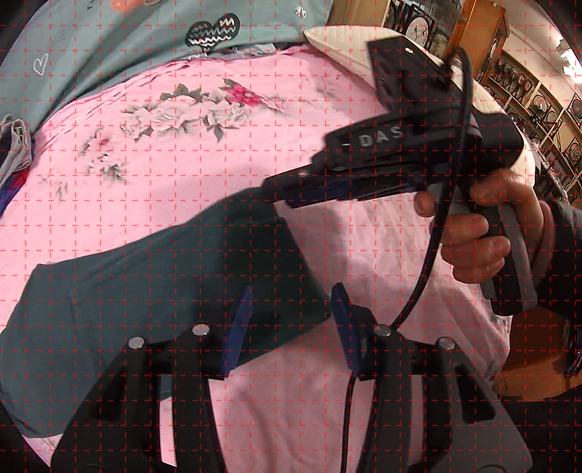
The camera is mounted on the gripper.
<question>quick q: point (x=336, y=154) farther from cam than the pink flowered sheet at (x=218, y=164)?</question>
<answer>no</answer>
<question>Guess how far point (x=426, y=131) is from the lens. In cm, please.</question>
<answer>8.2 centimetres</answer>
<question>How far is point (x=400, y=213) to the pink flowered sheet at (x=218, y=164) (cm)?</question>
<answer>22.5 centimetres</answer>
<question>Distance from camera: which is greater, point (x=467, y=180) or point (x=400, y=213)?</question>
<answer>point (x=400, y=213)</answer>
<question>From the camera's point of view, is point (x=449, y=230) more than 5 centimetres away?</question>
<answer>yes</answer>
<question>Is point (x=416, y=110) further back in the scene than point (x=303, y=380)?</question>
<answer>no</answer>
